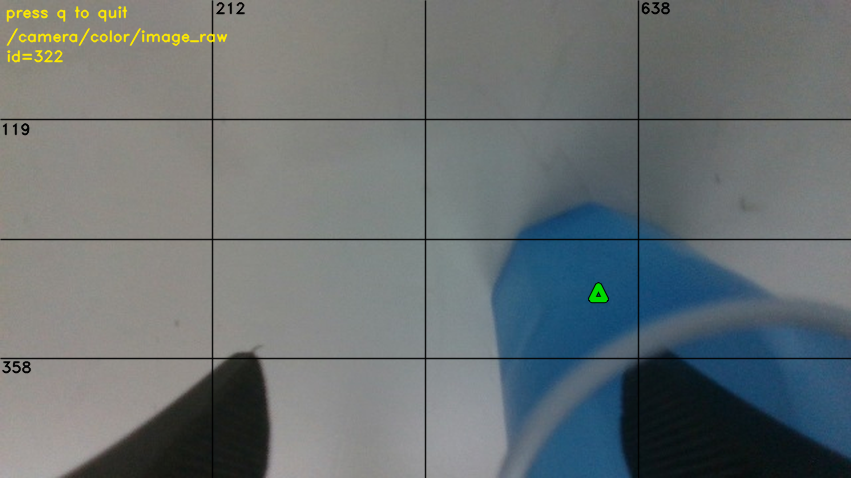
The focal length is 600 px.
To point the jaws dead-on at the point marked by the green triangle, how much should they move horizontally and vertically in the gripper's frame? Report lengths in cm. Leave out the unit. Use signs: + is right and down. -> +4, +0
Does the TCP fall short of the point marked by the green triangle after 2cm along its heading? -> yep
